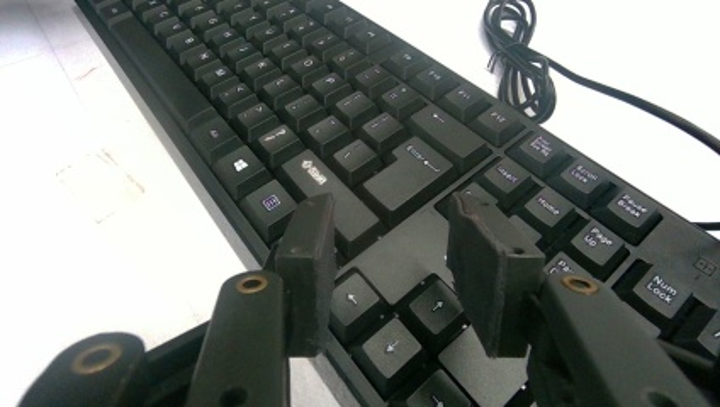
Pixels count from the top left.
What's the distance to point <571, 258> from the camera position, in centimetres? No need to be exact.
13 centimetres

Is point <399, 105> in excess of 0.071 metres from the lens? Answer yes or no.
yes

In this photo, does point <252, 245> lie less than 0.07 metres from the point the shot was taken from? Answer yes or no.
no

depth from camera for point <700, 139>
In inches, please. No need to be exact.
5 inches

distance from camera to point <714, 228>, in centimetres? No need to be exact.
14 centimetres

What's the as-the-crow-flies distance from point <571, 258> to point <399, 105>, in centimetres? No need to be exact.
9 centimetres

